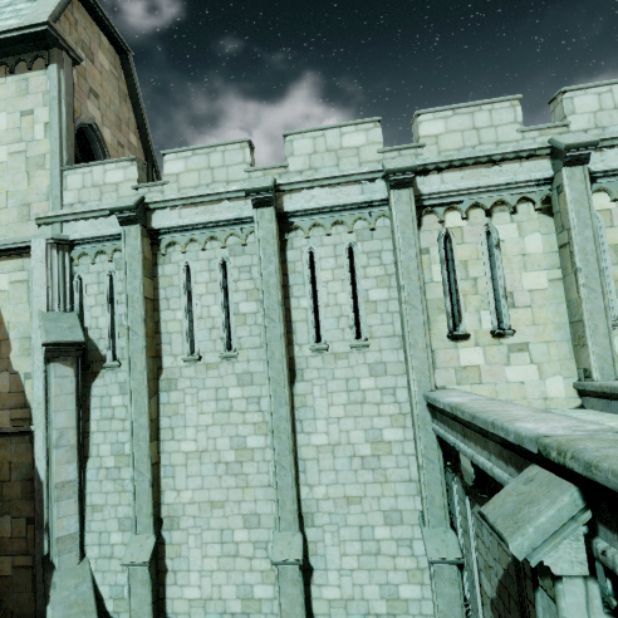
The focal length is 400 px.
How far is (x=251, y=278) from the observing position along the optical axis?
10.1m

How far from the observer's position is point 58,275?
33.6 ft

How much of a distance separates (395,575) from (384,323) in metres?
5.53

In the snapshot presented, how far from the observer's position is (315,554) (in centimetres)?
876

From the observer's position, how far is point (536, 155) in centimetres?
954

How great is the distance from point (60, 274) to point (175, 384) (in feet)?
14.0

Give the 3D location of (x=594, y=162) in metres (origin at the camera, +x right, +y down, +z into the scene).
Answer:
(6.32, -3.23, 9.50)

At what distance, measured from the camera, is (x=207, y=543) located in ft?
29.5

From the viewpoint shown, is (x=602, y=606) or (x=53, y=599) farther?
(x=53, y=599)

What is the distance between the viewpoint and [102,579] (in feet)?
29.6

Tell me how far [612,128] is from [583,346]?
4940mm

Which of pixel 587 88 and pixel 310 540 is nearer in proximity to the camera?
pixel 310 540

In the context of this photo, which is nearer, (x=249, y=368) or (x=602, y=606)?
(x=602, y=606)

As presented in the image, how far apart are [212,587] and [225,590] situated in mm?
305

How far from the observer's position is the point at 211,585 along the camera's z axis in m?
8.81

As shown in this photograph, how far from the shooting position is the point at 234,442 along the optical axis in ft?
30.9

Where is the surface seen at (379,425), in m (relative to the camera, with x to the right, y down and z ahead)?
(1.61, 2.69, 9.23)

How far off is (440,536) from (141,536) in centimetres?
665

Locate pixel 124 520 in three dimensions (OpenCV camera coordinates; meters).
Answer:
(-4.47, 5.15, 9.27)

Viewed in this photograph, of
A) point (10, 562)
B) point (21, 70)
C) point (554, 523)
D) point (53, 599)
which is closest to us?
point (554, 523)

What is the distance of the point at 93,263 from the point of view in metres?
10.4

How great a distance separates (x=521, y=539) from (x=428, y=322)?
674 centimetres

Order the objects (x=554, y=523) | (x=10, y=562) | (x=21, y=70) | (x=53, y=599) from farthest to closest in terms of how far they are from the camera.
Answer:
1. (x=21, y=70)
2. (x=10, y=562)
3. (x=53, y=599)
4. (x=554, y=523)
